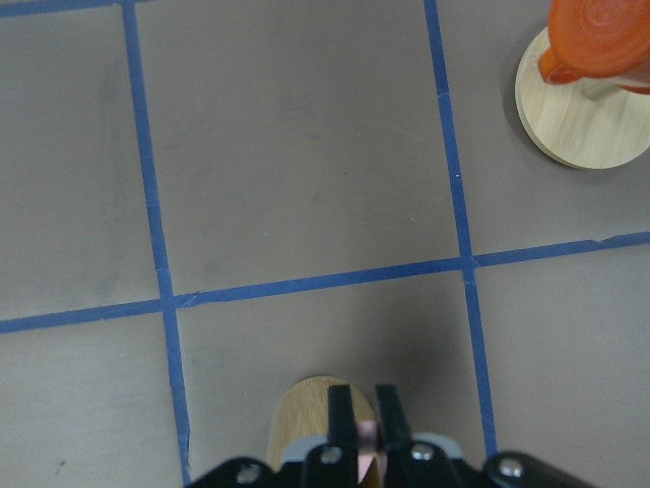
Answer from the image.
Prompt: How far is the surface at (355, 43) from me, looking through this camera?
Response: 37.4 cm

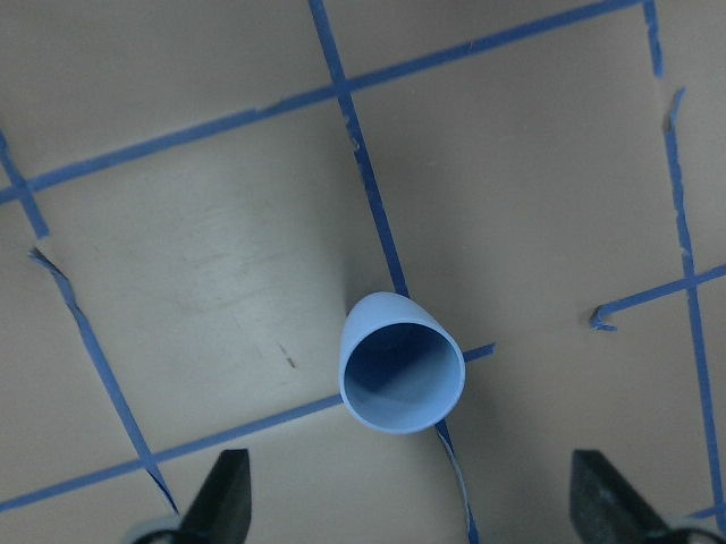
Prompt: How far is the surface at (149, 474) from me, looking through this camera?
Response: 43.9 cm

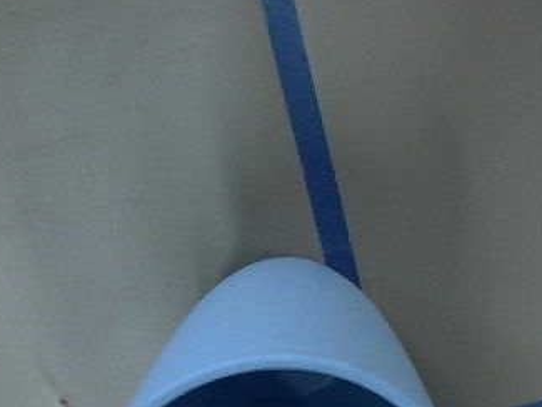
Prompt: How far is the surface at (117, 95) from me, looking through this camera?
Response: 24.5 cm

